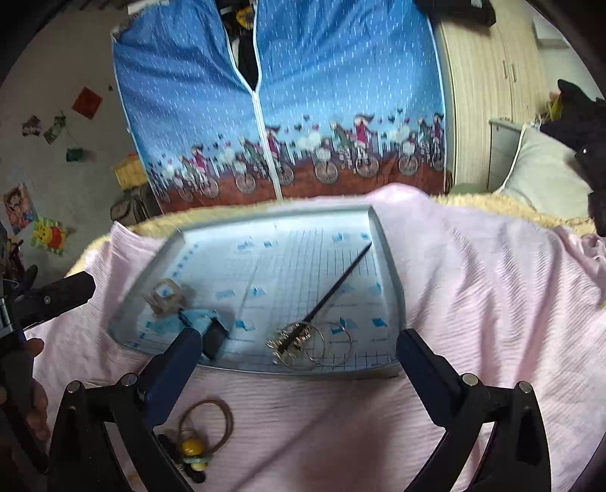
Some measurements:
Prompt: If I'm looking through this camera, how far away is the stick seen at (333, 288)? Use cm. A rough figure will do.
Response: 26

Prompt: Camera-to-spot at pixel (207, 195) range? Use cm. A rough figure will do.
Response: 105

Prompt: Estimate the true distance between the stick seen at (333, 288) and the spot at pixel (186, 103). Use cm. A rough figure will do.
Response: 106

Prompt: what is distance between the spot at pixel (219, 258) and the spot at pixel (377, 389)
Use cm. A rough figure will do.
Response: 28

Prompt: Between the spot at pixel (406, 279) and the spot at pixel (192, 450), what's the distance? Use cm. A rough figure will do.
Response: 27

